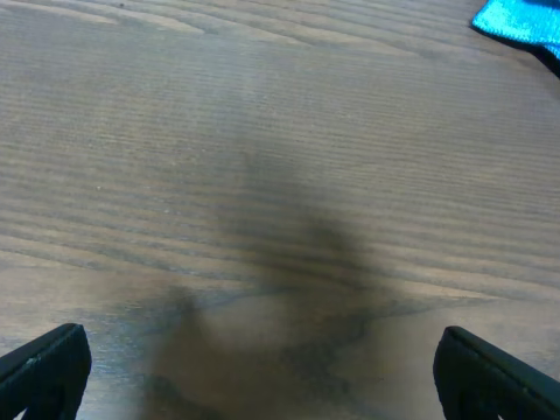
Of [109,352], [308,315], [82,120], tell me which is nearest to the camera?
[109,352]

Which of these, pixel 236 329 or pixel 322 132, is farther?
pixel 322 132

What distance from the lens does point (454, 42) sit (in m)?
0.30

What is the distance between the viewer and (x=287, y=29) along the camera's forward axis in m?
0.28

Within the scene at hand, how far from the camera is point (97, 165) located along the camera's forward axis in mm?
206

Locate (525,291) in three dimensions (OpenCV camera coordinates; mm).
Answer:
(129, 43, 205)

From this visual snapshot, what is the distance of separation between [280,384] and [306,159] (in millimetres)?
124

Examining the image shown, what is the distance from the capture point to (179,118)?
229 millimetres

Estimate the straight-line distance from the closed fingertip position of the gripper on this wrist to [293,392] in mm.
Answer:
85

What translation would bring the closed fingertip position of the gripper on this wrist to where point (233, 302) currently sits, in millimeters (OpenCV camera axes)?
(-16, 11, 86)

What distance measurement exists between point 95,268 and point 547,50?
1.196 ft

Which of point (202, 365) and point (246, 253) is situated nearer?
point (202, 365)

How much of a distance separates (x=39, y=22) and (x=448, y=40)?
0.995ft

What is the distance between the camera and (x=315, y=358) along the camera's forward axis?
174mm

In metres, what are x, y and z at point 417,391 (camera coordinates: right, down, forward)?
(0.062, 0.082, 0.174)

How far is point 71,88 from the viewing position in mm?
230

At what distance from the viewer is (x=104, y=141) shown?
0.703 ft

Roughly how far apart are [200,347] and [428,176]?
16.3 centimetres

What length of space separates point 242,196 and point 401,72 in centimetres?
15.6

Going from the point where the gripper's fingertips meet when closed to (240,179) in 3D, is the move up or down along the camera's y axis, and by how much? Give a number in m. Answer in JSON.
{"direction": "up", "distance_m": 0.051}

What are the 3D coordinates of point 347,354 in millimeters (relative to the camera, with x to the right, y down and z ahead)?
(31, 67, 177)

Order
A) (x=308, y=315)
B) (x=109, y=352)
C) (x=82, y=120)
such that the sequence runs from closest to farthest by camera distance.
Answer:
1. (x=109, y=352)
2. (x=308, y=315)
3. (x=82, y=120)

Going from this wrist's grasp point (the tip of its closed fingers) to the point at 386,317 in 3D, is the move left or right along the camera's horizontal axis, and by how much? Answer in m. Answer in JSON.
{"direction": "right", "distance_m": 0.058}

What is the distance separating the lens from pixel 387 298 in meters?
0.19

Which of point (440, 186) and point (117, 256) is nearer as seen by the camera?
point (117, 256)

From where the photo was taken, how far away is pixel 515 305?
0.20 m

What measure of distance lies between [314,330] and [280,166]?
0.309 ft
